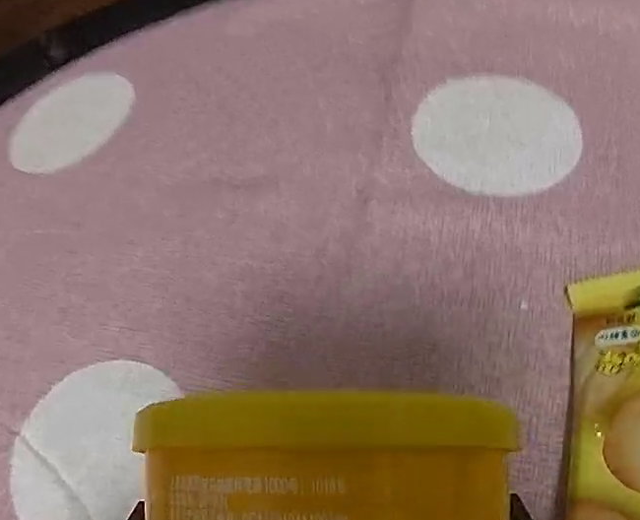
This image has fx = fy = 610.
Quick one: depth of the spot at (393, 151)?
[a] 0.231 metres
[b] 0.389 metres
a
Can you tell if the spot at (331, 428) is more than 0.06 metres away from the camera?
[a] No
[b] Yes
b
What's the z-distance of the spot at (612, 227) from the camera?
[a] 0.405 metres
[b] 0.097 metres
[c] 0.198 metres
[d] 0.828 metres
c
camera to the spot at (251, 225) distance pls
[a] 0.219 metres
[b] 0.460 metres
a
